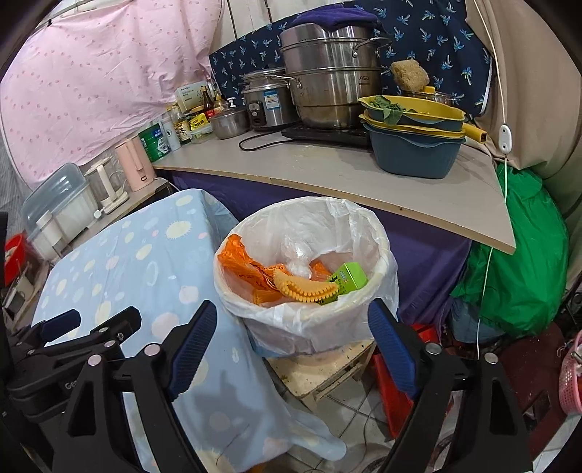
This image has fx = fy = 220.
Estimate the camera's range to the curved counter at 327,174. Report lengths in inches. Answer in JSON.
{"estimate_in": 17.5}

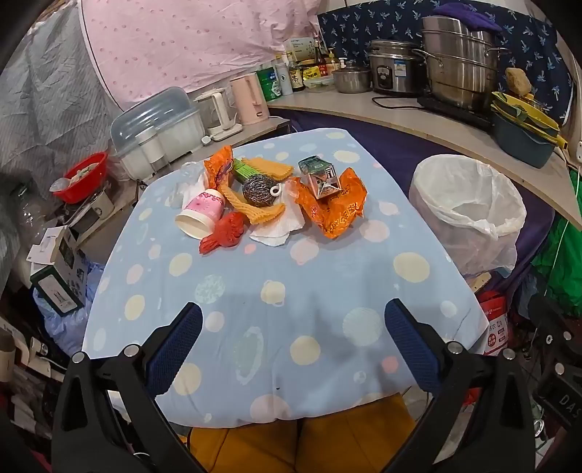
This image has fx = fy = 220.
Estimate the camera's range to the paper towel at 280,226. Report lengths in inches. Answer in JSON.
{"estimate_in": 13.8}

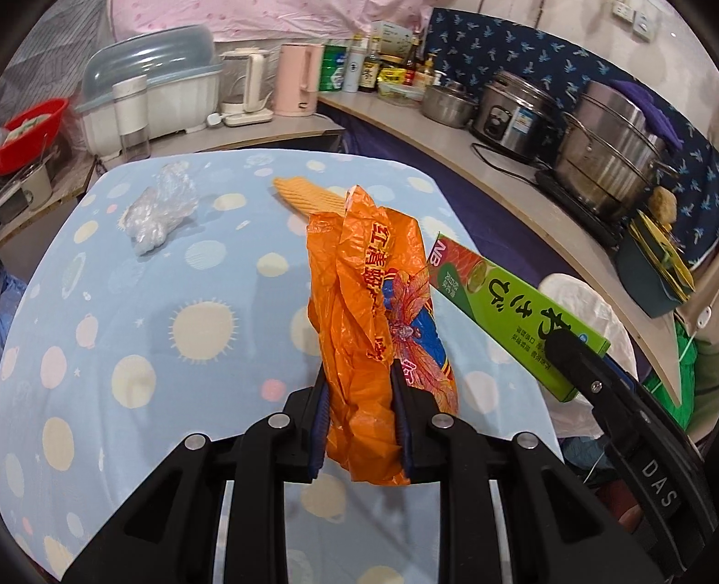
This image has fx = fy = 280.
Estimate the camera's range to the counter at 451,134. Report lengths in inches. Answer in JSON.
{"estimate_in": 27.9}

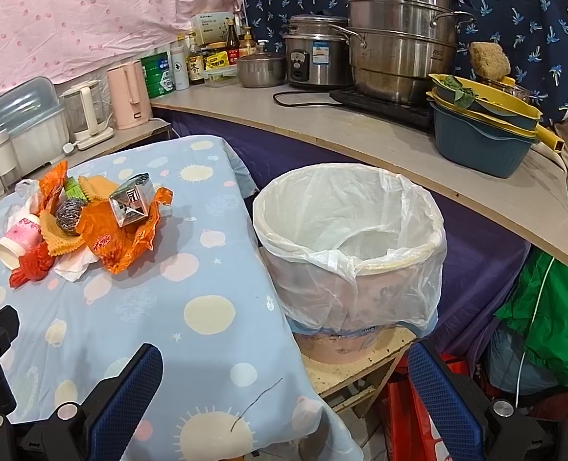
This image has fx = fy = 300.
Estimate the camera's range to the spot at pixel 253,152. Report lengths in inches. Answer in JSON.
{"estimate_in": 33.0}

